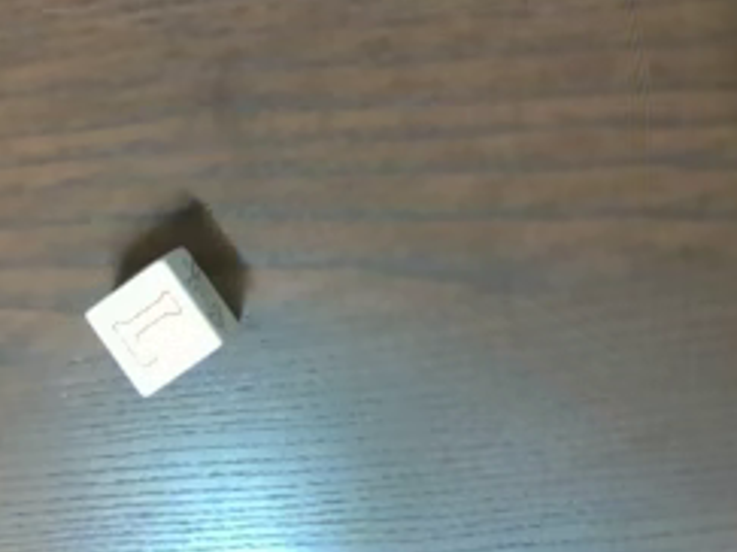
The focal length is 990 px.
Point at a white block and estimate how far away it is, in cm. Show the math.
Position in the image: (165, 319)
Opposite edges: (116, 356), (212, 286)
Span in pixels = √((212 − 116)² + (356 − 286)²) = 119 px
Real span ≈ 3.4 cm
Distance = focal length × real span / span in pixels = 990 × 3.4 / 119 = 28.3 cm
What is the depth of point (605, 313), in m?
0.29
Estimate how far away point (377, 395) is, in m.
0.31
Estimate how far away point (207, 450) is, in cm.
31.6
